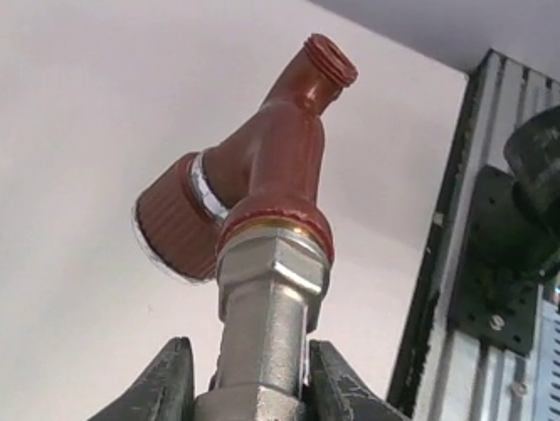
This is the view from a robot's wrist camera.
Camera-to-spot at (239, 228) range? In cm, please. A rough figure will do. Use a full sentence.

The camera sees the spot at (239, 228) at a depth of 15 cm.

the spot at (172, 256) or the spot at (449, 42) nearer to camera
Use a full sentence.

Of the spot at (449, 42) and the spot at (172, 256), the one nearer the lens is the spot at (172, 256).

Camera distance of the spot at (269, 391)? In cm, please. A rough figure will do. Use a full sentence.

The camera is separated from the spot at (269, 391) by 11 cm.

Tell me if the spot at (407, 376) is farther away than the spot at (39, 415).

Yes

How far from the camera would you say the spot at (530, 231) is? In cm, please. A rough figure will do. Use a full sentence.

In this image, the depth of the spot at (530, 231) is roughly 52 cm.

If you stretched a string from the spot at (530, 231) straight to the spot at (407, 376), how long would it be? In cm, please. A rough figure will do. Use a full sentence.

As the crow flies, the spot at (530, 231) to the spot at (407, 376) is 15 cm.

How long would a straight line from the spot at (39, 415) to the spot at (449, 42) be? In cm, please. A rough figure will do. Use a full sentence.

distance from the spot at (39, 415) to the spot at (449, 42) is roughly 63 cm

